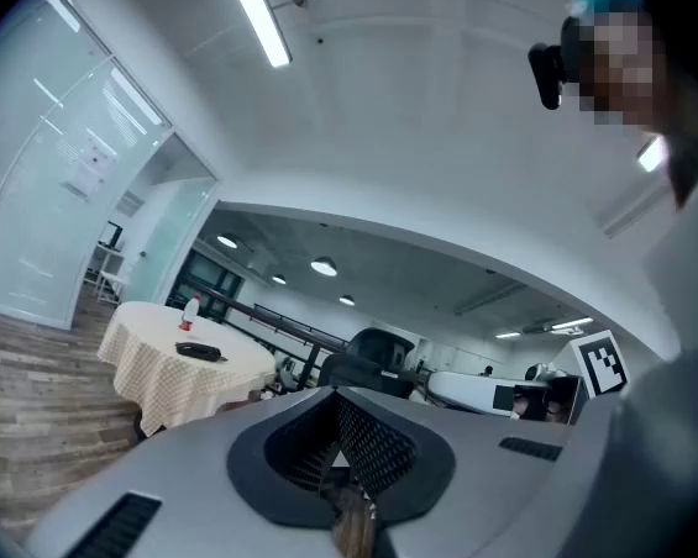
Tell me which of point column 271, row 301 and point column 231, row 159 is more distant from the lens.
point column 271, row 301
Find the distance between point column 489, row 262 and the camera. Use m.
1.53 metres
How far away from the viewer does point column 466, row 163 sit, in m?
1.80 metres
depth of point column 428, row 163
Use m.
1.89 metres
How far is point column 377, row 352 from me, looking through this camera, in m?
0.78 metres
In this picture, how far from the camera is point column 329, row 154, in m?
2.18 metres
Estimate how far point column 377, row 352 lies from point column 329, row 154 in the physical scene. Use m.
2.42 metres
